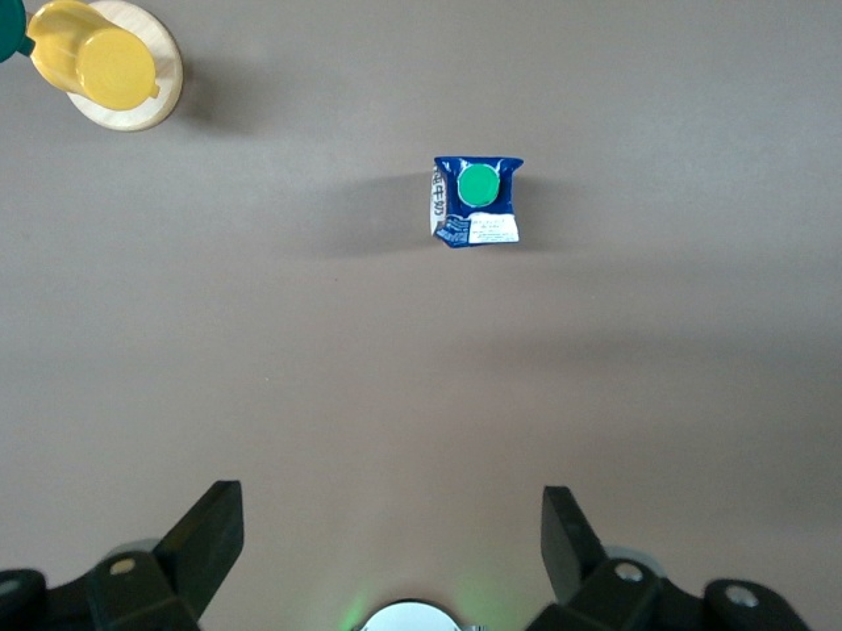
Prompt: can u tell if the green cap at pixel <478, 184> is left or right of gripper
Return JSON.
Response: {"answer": "right"}

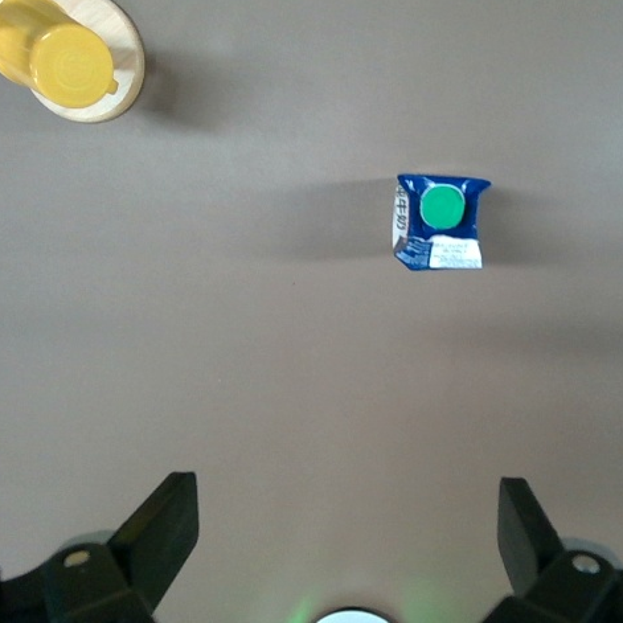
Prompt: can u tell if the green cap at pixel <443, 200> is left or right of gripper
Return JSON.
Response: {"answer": "right"}

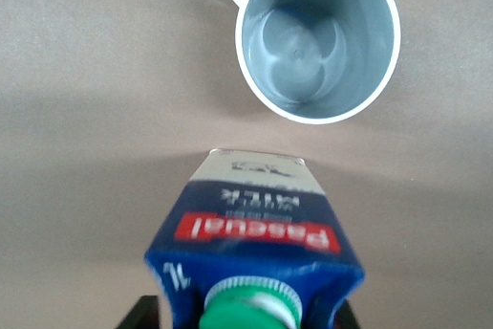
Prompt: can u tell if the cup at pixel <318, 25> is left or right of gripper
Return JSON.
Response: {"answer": "right"}

